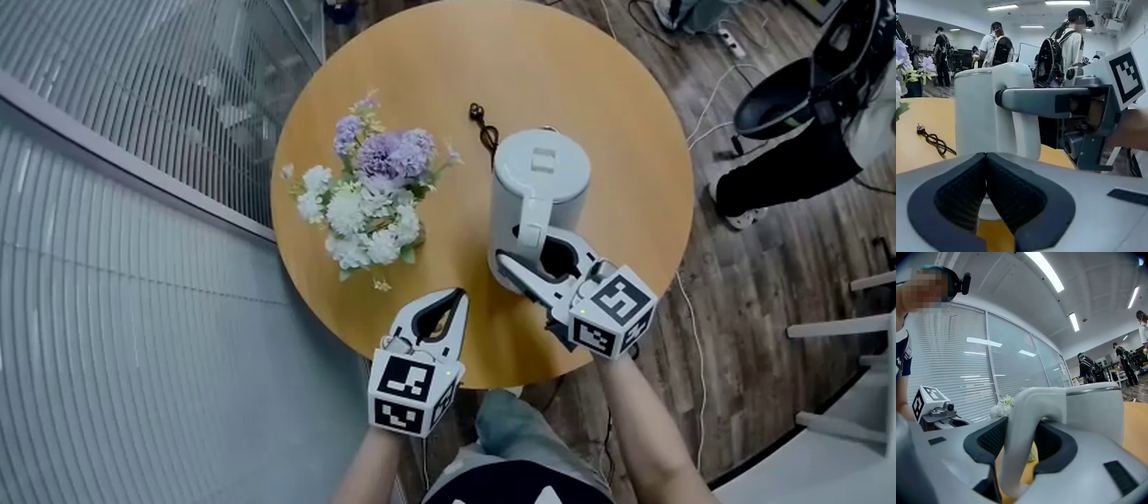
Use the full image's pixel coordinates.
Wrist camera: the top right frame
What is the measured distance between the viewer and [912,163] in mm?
276

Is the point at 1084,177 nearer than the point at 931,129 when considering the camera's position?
Yes

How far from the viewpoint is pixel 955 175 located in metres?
0.074

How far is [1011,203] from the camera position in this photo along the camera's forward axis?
91 mm

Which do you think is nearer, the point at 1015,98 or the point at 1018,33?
the point at 1015,98

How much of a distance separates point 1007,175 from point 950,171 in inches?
1.37

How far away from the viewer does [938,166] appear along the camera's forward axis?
0.260 ft

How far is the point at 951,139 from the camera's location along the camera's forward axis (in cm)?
40.5

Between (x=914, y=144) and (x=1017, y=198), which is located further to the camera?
(x=914, y=144)

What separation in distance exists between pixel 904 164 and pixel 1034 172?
0.339 m

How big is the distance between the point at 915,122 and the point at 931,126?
0.072m

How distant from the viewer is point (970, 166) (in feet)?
0.286

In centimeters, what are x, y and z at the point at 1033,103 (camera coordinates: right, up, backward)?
(1.4, 2.5, -15.7)

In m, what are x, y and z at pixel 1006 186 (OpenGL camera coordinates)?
(-0.009, -0.039, -0.091)

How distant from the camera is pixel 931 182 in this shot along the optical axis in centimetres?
6.4

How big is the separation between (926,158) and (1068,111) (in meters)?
0.342

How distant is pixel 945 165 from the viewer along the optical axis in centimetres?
8.3
